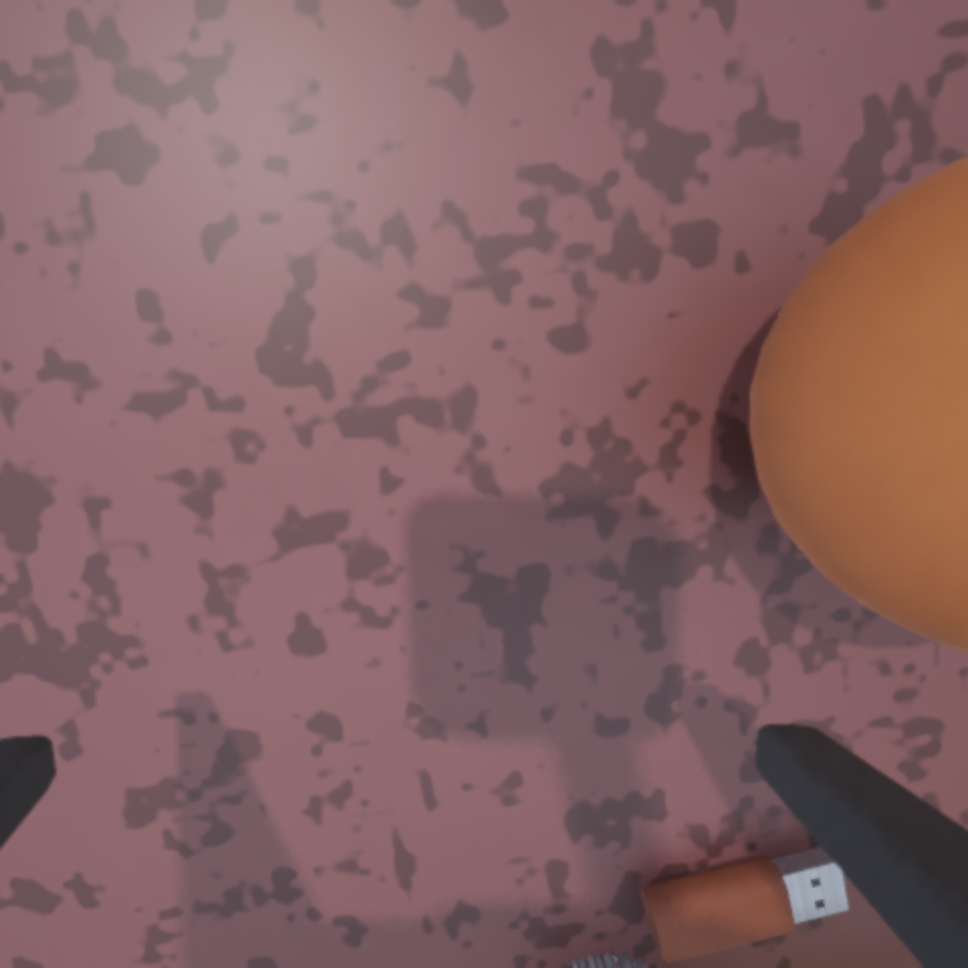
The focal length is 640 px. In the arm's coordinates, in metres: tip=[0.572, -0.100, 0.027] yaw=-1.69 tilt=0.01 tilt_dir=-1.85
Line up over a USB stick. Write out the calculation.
USB stick: at (741, 902)
Where the gripper would land: (400, 619)
Error right in the picture: about 0.066 m
Error up in the picture: about -0.058 m
Picture right, in the arm's axes = (cos(yaw), sin(yaw)) = (cos(-1.69), sin(-1.69)) = (-0.119, -0.993)
Picture up, in the arm's axes = (-sin(yaw), cos(yaw)) = (0.993, -0.119)
Move = error right * picture right + error up * picture up = 0.066 * (-0.119, -0.993) + (-0.058) * (0.993, -0.119) = (-0.065, -0.059) m
New position = tip + move = (0.572, -0.100) + (-0.065, -0.059) = (0.507, -0.159) m
Length of the move = sqrt((-0.065)^2 + (-0.059)^2) = 0.088 m
Already lined up (within 0.02 m)? 0.088 >= 0.02, so no
